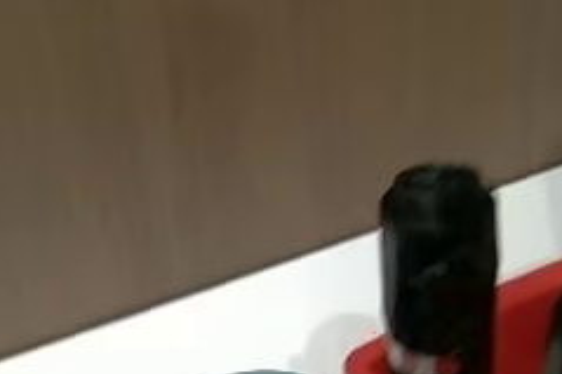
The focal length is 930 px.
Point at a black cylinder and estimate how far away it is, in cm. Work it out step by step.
Position in the image: (438, 208)
Opposite edges: (389, 326), (492, 326)
Apparent span = 492 - 389 = 103 px
Physical span ≈ 3.8 cm
Depth = focal length × physical span / apparent span = 930 × 3.8 / 103 = 34.3 cm
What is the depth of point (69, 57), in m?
0.460
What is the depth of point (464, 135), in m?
0.588
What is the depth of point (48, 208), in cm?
49.5
